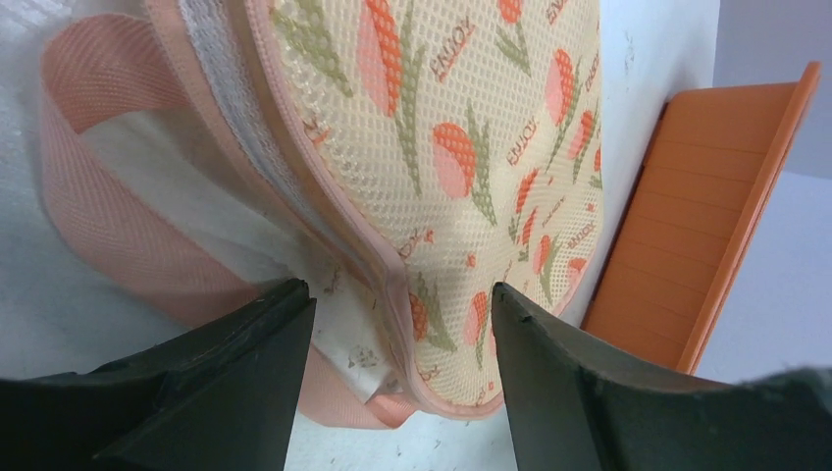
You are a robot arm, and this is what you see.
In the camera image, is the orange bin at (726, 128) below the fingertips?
no
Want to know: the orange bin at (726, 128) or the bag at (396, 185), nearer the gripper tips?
the bag
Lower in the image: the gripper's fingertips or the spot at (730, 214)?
the gripper's fingertips
